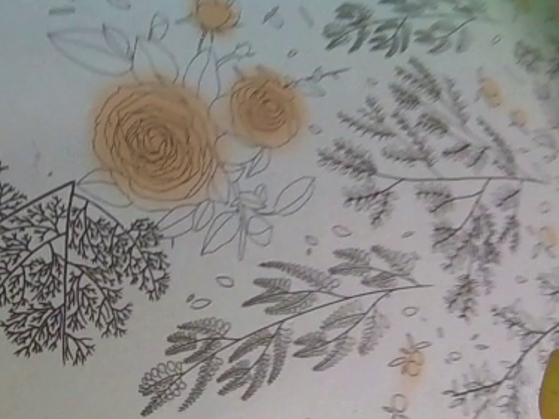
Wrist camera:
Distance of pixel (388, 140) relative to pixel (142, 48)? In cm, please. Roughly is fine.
10 cm
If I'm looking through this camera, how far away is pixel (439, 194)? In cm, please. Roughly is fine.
23 cm
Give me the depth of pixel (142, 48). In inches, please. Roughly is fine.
7 in
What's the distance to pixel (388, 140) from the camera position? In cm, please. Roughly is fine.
22 cm
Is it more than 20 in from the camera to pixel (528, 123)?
no
